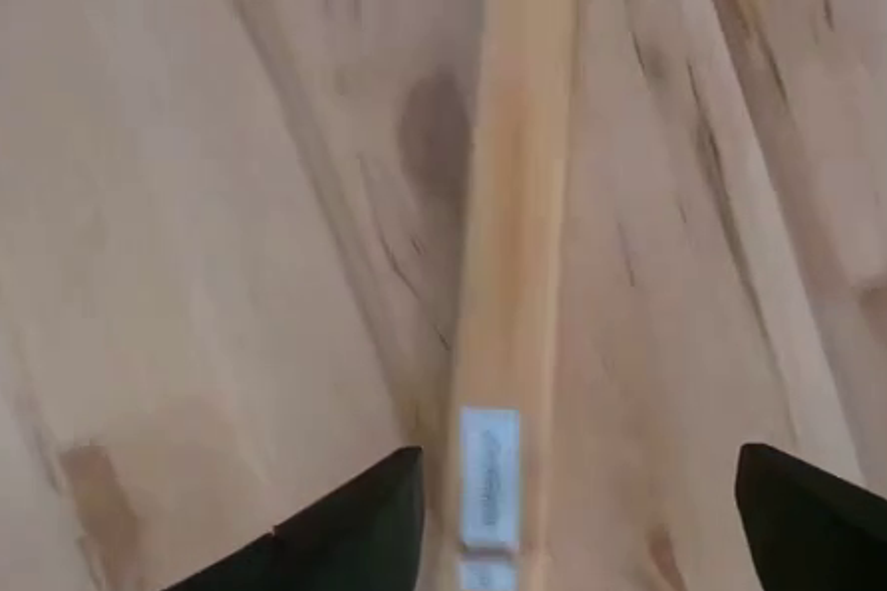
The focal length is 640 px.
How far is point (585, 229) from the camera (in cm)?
14.3
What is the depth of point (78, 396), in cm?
15.4
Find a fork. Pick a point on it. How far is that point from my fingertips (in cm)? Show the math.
Where the fingertips would meet: at (594, 465), depth ~ 10.9 cm
Fork: at (504, 299), depth ~ 14.1 cm
Forward = object depth - fingertip depth = 14.1 - 10.9 = 3.2 cm
Right of the fingertips ~ -1.7 cm
Down from the fingertips ~ -3.1 cm
Straight-line distance = sqrt(forward**2 + right**2 + down**2) = sqrt(3.2**2 + (-1.7)**2 + (-3.1)**2) = 4.8 cm
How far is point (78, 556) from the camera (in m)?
0.16
